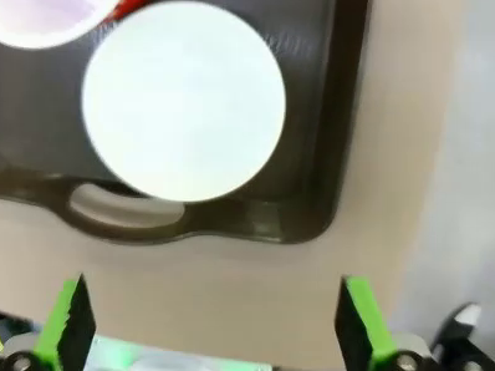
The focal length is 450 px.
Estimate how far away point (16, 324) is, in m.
0.54
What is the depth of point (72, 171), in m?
0.33
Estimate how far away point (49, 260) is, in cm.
35.8
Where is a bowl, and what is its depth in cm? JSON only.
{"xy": [184, 100], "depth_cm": 25.2}
